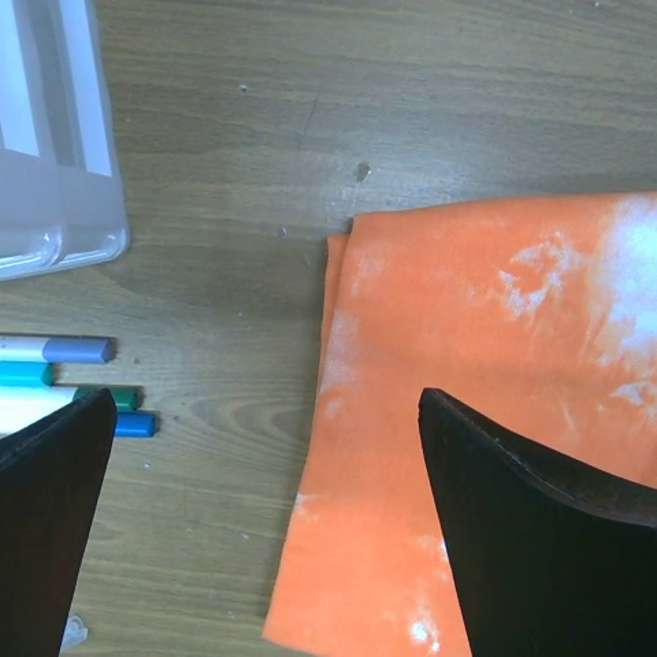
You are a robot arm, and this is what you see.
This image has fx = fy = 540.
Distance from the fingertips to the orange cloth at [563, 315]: 6 inches.
